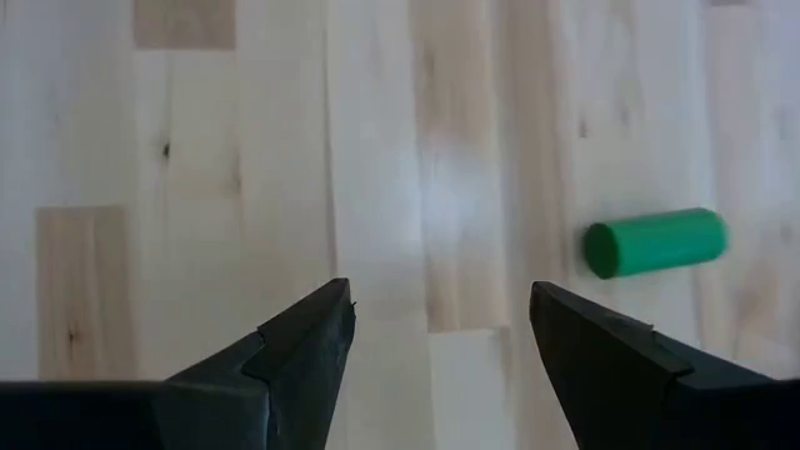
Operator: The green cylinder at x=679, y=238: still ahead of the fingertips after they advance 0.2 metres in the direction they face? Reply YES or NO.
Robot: NO
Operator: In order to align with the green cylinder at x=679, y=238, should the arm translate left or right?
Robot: Hmm, right.
